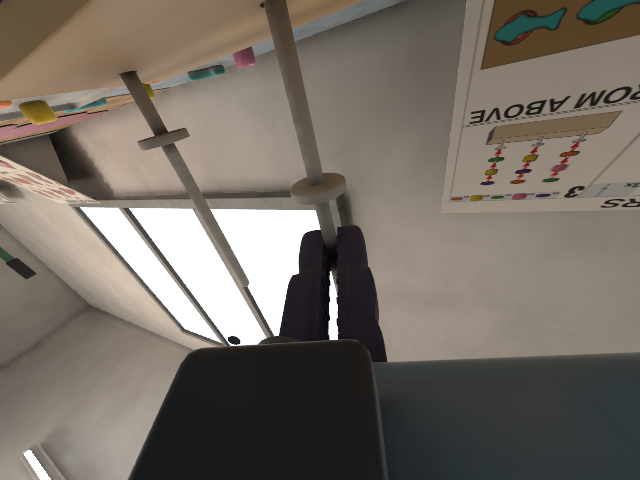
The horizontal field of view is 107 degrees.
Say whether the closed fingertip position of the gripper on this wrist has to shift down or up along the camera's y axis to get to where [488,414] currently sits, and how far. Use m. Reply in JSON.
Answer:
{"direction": "down", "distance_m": 0.030}

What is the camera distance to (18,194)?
1.516 meters

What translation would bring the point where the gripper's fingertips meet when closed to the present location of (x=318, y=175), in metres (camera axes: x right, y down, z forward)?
(-0.005, -0.024, -0.031)

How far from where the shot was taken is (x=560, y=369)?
44 millimetres

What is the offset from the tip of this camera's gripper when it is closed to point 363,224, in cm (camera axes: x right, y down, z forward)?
(9.6, -3.6, 43.4)

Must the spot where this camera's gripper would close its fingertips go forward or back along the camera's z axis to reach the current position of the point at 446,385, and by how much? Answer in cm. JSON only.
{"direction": "back", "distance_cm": 7.3}

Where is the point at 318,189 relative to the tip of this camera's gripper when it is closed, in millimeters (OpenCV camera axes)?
(-5, -19, -33)

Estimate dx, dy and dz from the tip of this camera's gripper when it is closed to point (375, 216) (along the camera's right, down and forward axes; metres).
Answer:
(0.118, -0.052, 0.408)

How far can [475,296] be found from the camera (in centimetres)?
54.2

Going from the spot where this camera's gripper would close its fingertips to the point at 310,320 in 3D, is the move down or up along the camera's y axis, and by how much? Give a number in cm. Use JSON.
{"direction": "down", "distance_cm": 2.6}

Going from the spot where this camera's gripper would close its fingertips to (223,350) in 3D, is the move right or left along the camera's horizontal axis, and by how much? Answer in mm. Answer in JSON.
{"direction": "left", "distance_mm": 20}

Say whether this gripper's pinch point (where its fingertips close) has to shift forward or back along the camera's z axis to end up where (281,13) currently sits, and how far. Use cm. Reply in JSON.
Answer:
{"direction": "back", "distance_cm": 5.5}

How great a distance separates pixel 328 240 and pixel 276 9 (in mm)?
75

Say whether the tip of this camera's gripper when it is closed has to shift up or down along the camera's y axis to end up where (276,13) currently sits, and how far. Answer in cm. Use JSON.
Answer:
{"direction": "up", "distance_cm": 6.0}

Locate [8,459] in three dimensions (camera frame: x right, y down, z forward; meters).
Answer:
(-2.133, 1.503, 1.635)

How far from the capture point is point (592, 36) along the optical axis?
0.498 feet

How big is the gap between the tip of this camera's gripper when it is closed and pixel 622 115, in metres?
0.267

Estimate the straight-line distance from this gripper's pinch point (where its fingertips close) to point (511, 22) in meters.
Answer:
0.186
